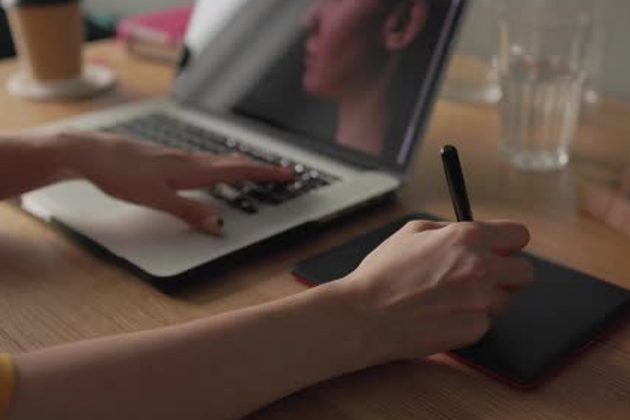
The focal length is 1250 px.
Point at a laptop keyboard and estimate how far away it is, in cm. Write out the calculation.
Location: (222, 146)
Endpoints: (106, 128), (326, 185)
Size in pixels = √((326 - 106)² + (185 - 128)²) = 227 px
True size ≈ 20.0 cm
Depth = focal length × true size / size in pixels = 1250 × 20.0 / 227 = 110.1 cm
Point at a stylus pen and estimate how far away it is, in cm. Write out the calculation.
Location: (456, 183)
Endpoints: (446, 145), (465, 221)
Size in pixels = √((465 - 446)² + (221 - 145)²) = 78 px
True size ≈ 5.3 cm
Depth = focal length × true size / size in pixels = 1250 × 5.3 / 78 = 84.9 cm
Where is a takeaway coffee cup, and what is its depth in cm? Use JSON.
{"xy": [49, 40], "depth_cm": 128.4}
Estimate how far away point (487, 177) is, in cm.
105.8
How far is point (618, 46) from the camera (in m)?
1.212
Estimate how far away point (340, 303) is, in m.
0.801
